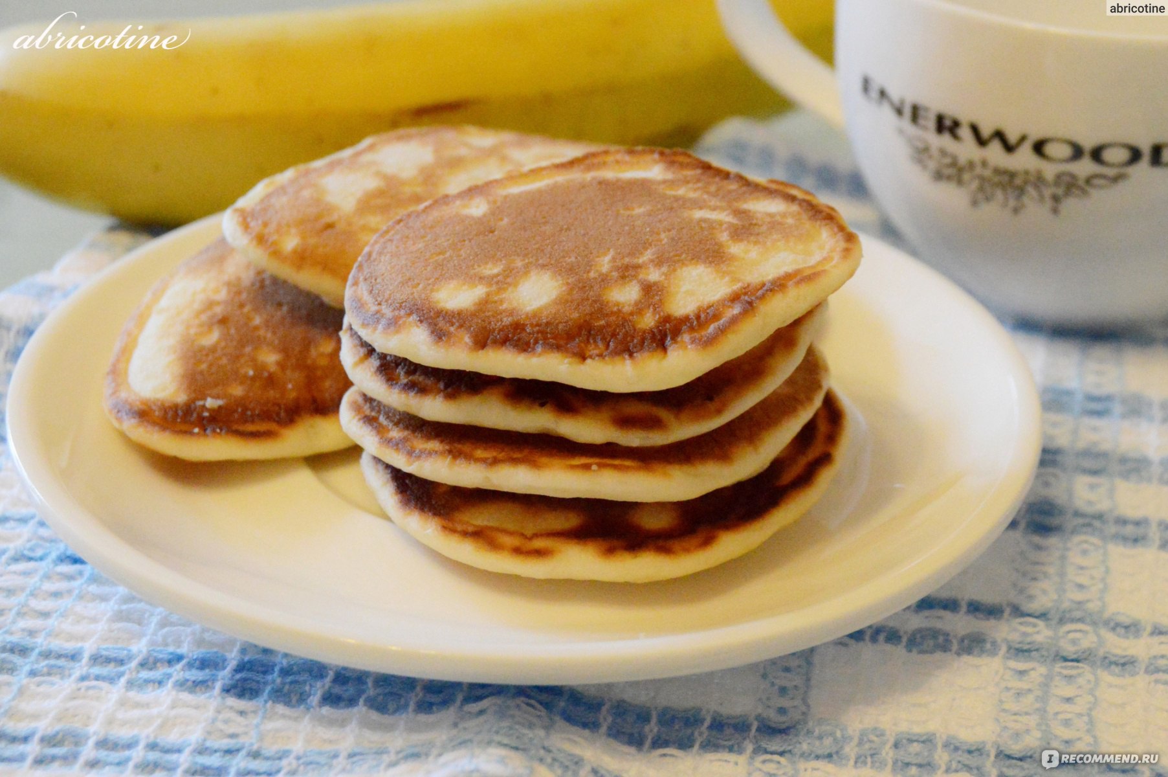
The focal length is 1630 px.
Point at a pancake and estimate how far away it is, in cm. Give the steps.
Location: (598, 271)
Opposite edges: (346, 296), (857, 247)
Size in the image = sqrt((857 - 346)^2 + (296 - 247)^2) = 513 px
True size ≈ 9.0 cm
Depth = focal length * true size / size in the image = 1630 * 9.0 / 513 = 28.6 cm
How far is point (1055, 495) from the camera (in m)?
0.33
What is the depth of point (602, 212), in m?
0.30
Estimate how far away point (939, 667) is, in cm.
28.2
